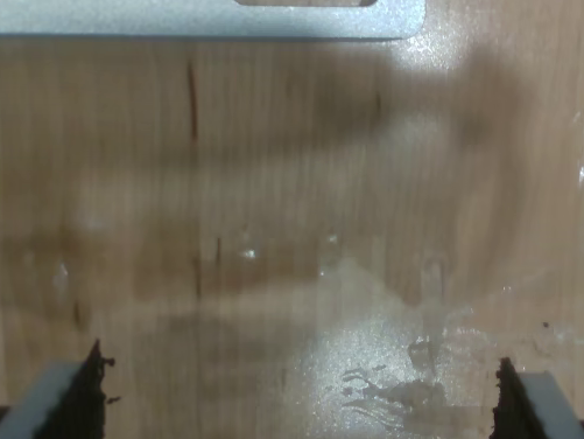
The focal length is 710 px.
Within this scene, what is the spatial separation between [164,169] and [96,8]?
0.036 metres

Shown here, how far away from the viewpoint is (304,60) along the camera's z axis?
150 mm

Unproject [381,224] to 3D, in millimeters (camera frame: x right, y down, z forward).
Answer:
(20, 1, 161)

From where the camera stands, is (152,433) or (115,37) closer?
(115,37)

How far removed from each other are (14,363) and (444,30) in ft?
0.388

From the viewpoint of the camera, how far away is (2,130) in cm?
14.6

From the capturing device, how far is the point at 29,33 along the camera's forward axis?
0.133 m

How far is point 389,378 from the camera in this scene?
17.1 cm

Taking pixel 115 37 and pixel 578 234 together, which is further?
pixel 578 234

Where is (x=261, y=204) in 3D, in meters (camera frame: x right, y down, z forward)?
(-0.007, -0.003, 0.156)

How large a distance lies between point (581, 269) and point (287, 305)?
0.233 ft

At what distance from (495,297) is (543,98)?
0.155 ft

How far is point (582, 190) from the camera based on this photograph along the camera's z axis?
0.544ft

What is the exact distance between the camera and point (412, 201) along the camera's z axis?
0.527 feet

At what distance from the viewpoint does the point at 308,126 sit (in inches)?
6.04

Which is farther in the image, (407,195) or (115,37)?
(407,195)

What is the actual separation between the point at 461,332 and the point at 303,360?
0.125 feet

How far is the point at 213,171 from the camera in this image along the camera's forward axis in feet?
0.503

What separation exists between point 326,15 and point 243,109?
27 millimetres

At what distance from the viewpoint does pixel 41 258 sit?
6.05 inches

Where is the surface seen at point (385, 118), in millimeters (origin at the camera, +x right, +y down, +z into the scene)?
(20, -22, 155)
